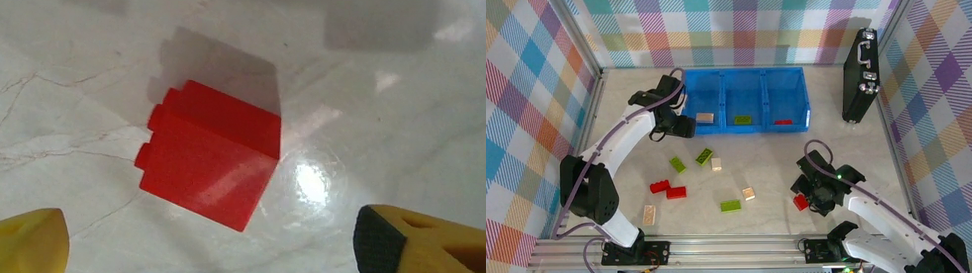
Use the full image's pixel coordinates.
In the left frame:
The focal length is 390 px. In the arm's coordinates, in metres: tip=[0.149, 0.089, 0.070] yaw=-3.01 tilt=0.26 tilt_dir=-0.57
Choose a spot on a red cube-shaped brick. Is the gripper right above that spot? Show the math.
Red cube-shaped brick: pixel (210, 154)
Going straight down, the gripper lands at: (230, 166)
Offset right in the picture ≈ -0.007 m
Offset up in the picture ≈ 0.004 m
Picture right, in the arm's axes = (cos(yaw), sin(yaw)) = (cos(-3.01), sin(-3.01)) = (-0.991, -0.131)
Picture up, in the arm's axes = (-sin(yaw), cos(yaw)) = (0.131, -0.991)
Move = offset right × picture right + offset up × picture up = -0.007 × (-0.991, -0.131) + 0.004 × (0.131, -0.991) = (0.007, -0.003) m
Goal = tip + move = (0.149, 0.089) + (0.007, -0.003) = (0.156, 0.086) m
Length of the move = √(0.007² + (-0.003)²) = 0.008 m
Lined up (within 0.02 m)? 0.008 < 0.02, so yes
